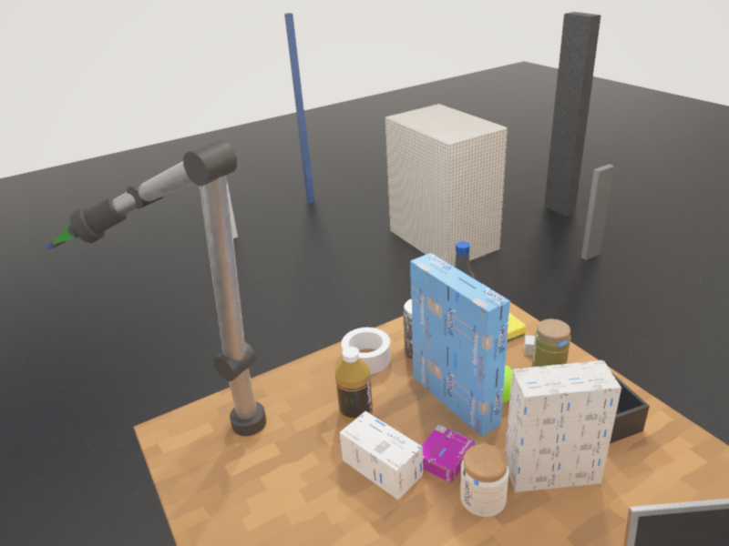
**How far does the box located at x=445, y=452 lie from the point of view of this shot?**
1.06 m

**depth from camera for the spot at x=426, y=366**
1.22 m

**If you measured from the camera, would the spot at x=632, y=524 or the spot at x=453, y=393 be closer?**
The spot at x=632, y=524

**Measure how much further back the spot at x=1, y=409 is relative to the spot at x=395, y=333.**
0.97 m

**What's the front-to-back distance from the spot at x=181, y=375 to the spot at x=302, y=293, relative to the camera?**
0.48 m

